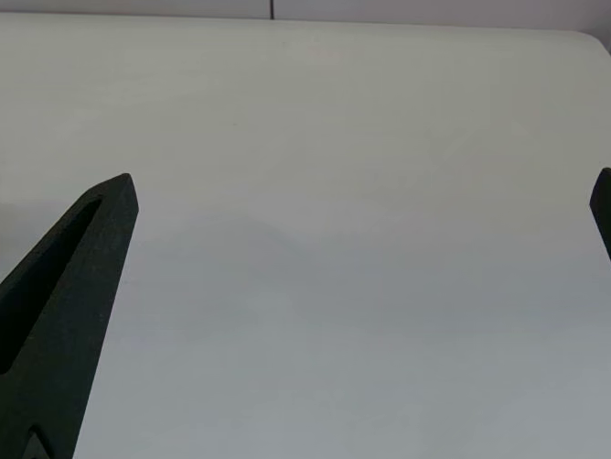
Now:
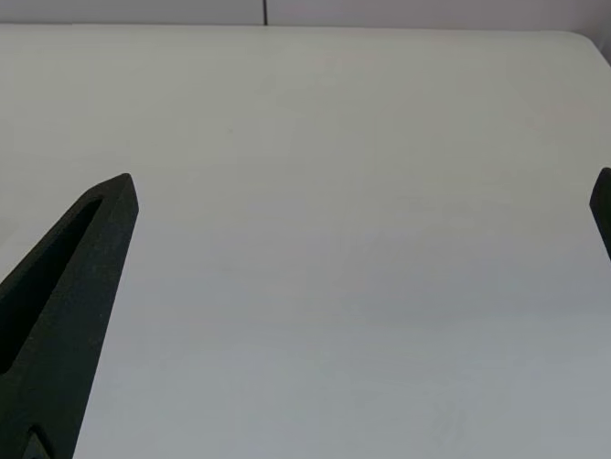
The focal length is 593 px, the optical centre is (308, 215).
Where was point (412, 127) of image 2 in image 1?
[416, 125]
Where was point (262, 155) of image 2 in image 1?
[265, 150]
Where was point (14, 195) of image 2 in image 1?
[15, 186]
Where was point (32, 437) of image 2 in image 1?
on the gripper
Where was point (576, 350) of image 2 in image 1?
[578, 354]
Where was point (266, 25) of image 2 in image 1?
[272, 19]
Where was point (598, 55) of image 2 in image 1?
[606, 55]
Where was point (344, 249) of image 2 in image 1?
[346, 247]
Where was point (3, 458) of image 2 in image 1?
on the gripper
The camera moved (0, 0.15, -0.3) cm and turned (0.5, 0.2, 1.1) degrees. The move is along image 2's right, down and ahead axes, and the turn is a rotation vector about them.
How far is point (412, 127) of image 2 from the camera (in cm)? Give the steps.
In image 1: (416, 125)
Lens distortion: small
Without the rotation = (416, 125) rotated by (-0.5, -0.2, -1.1) degrees = (412, 128)
Parallax in y = 128 - 127 = 1 px, too small to triangulate
Depth by eye ≈ 52.2 cm
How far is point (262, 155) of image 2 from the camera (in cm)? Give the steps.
In image 1: (265, 150)
Lens distortion: small
Without the rotation = (265, 150) rotated by (-0.5, -0.2, -1.1) degrees = (262, 156)
Parallax in y = 156 - 155 = 1 px, too small to triangulate
Depth by eye ≈ 49.2 cm
